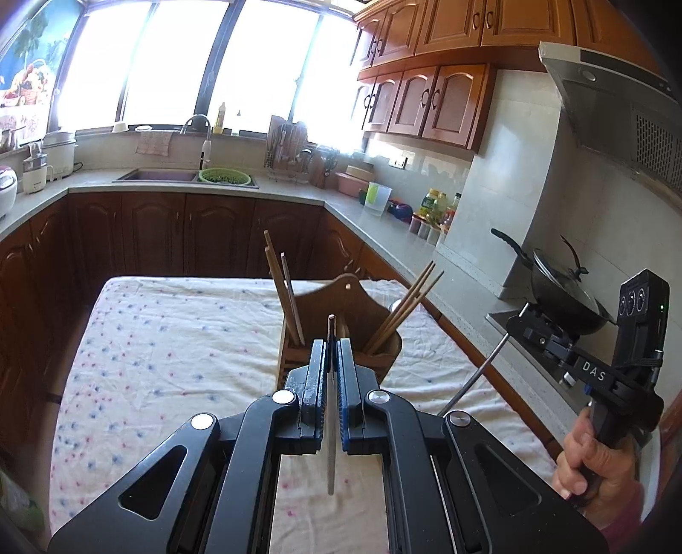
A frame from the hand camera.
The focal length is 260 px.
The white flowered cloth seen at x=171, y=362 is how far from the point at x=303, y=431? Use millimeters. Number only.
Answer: 369
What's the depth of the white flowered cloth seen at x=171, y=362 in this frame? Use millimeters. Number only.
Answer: 338
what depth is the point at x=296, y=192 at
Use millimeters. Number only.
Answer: 1383
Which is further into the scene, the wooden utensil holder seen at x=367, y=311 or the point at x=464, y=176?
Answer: point at x=464, y=176
